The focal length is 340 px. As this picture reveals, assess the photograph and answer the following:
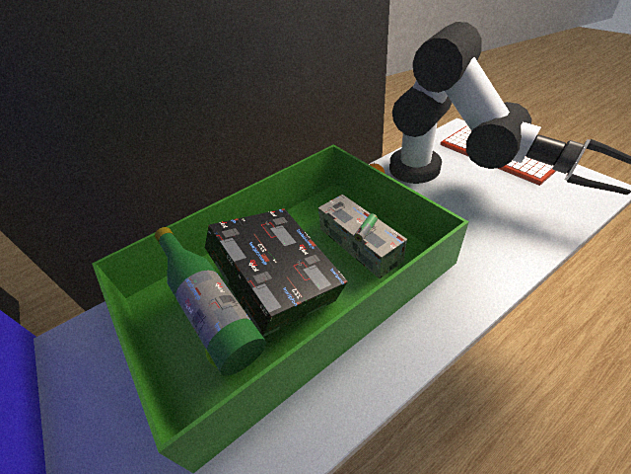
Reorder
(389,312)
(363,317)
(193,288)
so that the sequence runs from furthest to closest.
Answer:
(389,312)
(363,317)
(193,288)

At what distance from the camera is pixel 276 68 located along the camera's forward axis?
1.053 metres

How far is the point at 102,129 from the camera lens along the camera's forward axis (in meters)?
0.868

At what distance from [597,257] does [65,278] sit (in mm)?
2126

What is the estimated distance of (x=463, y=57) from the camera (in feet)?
2.195

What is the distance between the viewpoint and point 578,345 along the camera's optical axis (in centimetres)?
128.2

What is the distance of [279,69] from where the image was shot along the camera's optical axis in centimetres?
106.1

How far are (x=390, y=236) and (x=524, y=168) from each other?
481 mm

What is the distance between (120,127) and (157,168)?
147 mm

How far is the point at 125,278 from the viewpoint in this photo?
705mm

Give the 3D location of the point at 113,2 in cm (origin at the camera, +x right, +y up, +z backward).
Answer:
(-44.7, 51.9, -74.9)

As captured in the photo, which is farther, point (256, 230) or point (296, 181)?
point (296, 181)

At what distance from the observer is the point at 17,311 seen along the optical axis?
1635 mm

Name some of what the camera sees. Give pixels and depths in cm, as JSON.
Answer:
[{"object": "box", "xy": [273, 268], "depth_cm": 59.8}, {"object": "battery", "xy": [365, 227], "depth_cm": 68.4}, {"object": "bottle", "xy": [210, 307], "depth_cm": 50.4}]

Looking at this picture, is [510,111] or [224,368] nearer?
[224,368]

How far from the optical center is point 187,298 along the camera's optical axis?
0.522 m

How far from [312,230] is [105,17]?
664 millimetres

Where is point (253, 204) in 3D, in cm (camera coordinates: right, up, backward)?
(-14.8, 7.7, -80.9)
